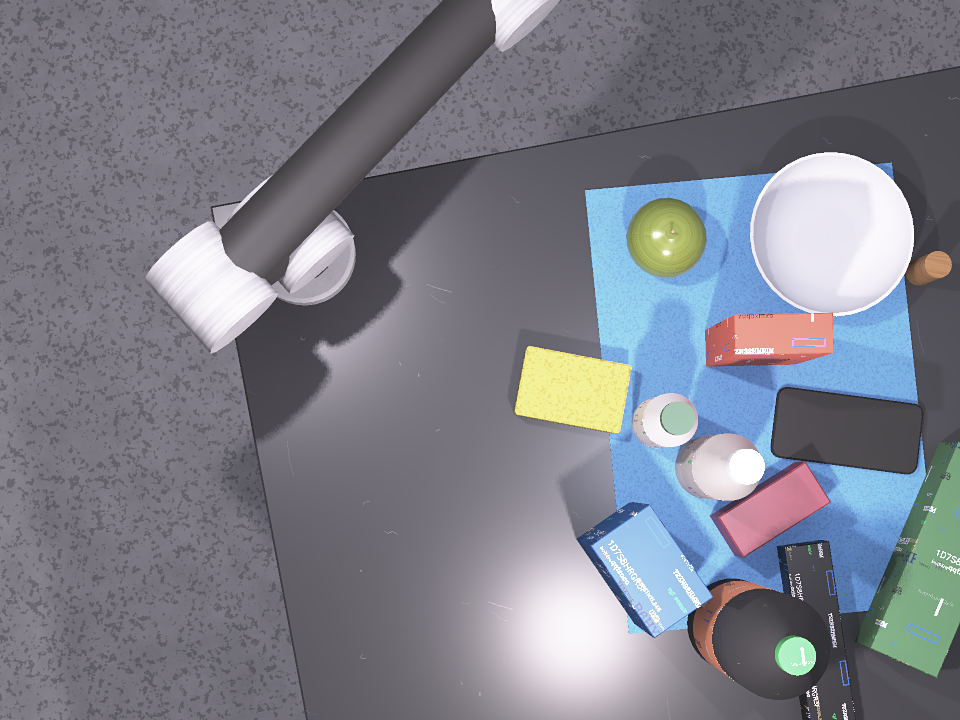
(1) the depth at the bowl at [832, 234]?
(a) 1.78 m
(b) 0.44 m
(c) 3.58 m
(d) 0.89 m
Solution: a
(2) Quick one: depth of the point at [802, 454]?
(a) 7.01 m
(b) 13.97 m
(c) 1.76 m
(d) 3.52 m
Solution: c
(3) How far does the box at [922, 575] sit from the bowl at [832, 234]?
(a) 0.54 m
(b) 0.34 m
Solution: b
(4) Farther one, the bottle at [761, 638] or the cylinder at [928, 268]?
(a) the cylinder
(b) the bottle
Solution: a
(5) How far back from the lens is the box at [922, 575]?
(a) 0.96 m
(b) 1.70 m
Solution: b
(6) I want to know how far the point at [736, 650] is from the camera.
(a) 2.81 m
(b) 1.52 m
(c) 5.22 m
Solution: b
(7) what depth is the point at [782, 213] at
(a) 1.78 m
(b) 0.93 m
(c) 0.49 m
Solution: a
